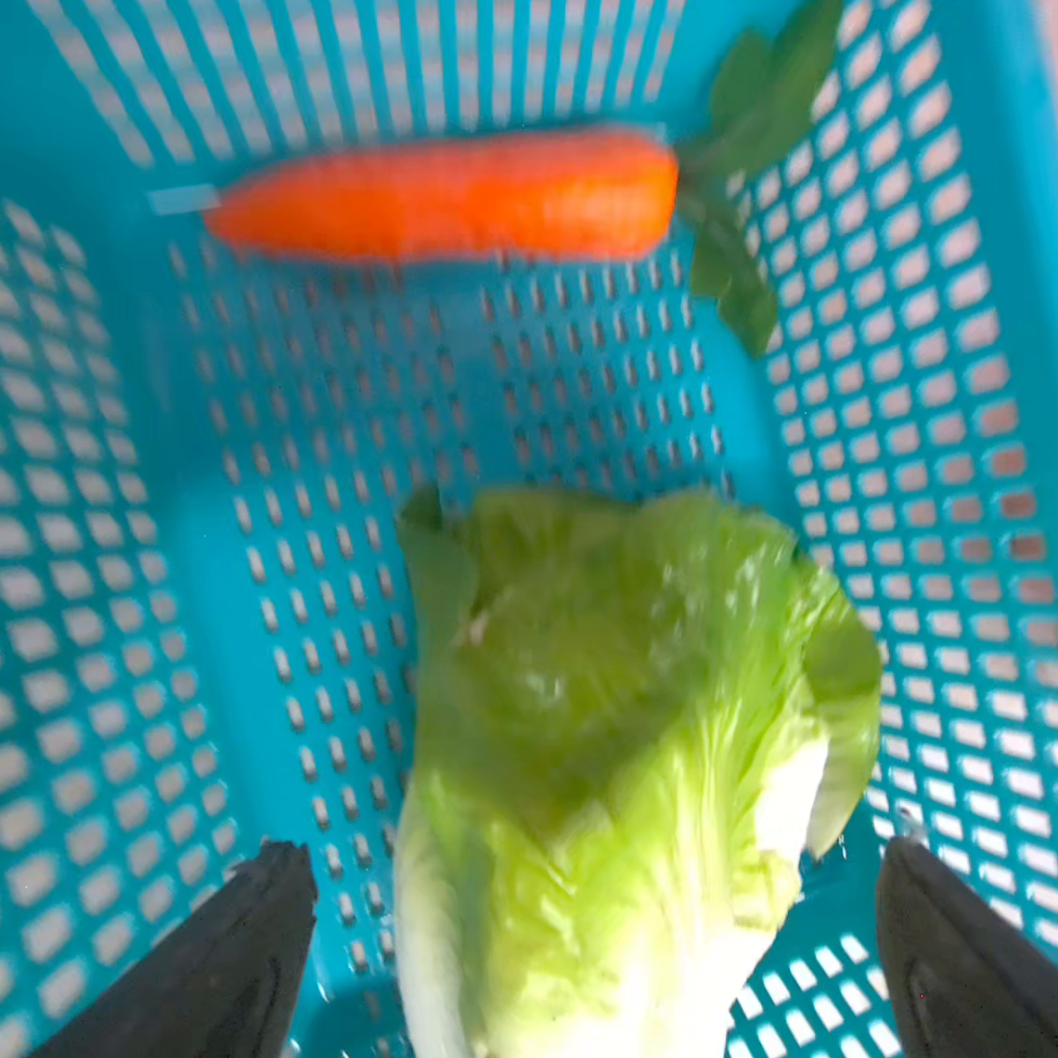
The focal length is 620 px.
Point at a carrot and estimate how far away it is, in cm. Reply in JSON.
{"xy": [549, 194], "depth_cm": 19.1}
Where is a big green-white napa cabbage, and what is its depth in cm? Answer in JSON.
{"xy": [648, 670], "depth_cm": 14.2}
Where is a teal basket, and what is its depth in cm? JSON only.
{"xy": [60, 445], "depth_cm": 15.2}
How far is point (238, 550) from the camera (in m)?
0.193
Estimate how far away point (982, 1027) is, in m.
0.072
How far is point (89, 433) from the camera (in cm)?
16.3
